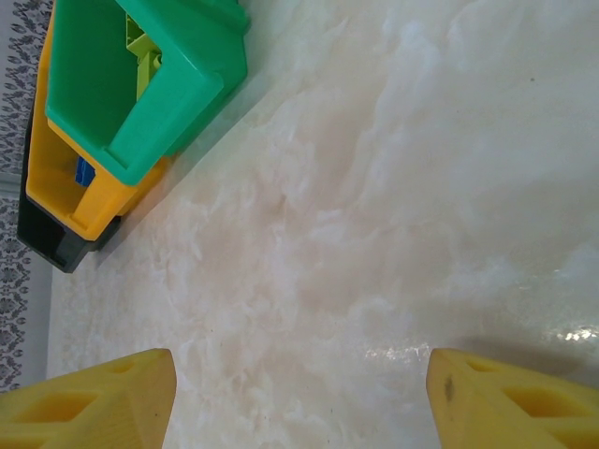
> Estimate the real-world distance between the point at (196,187) and the point at (252,150). In cm, please.
6.7 centimeters
> Which of these is closer to the viewer: the point at (531,53) or the point at (214,428)?
The point at (531,53)
> Depth order question: does the point at (64,154) come after the point at (489,207) going away from the camera?
Yes
> Looking at this photo, would you say the point at (252,150) is nearer to the camera than the point at (196,187)?
Yes
